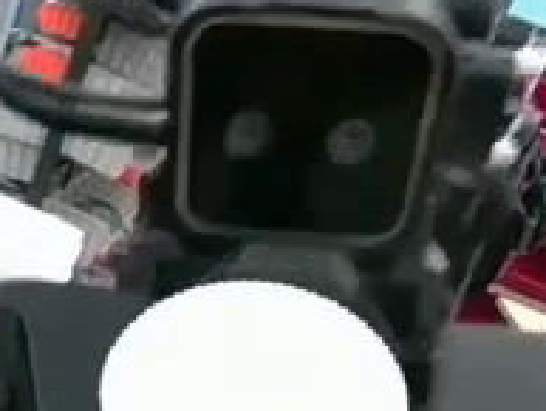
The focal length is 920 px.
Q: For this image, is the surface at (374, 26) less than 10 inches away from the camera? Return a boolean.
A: True
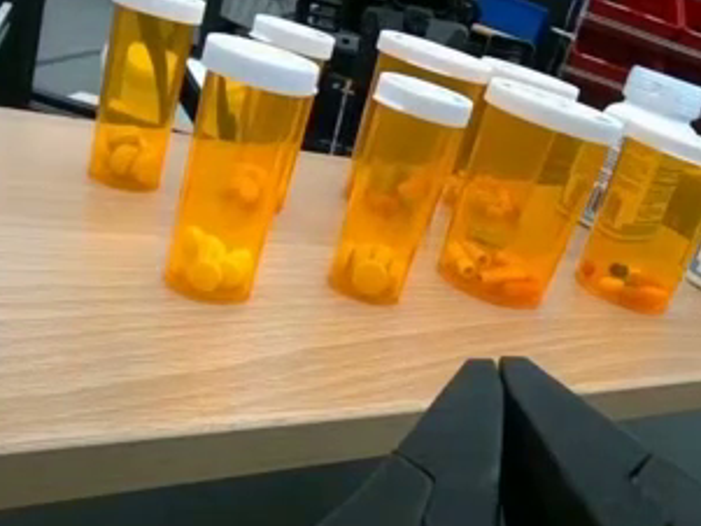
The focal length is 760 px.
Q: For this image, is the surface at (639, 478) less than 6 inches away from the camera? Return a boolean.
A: True
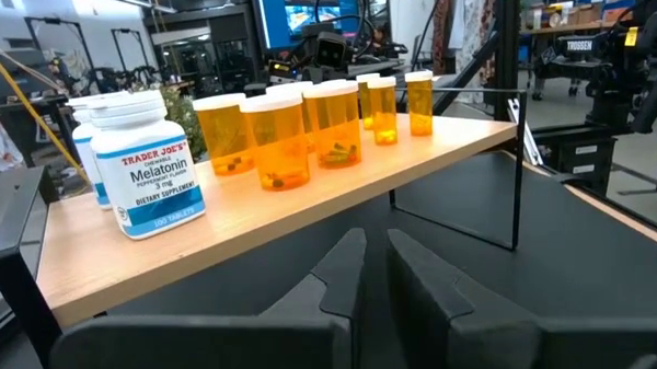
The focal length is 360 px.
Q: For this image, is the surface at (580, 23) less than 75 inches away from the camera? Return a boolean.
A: False
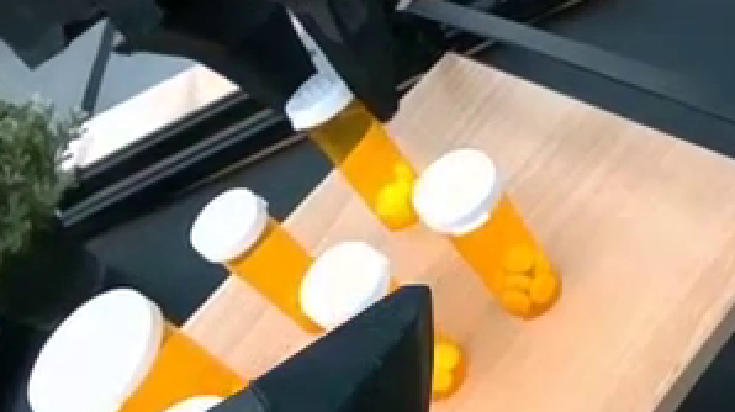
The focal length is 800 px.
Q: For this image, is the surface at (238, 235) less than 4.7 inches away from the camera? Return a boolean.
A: False
